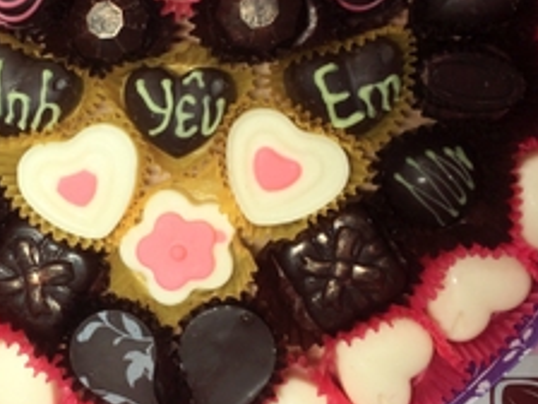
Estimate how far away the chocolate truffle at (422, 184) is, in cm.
23.8
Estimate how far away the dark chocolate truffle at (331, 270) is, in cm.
24.5
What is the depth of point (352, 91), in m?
0.233
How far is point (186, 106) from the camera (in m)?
0.232
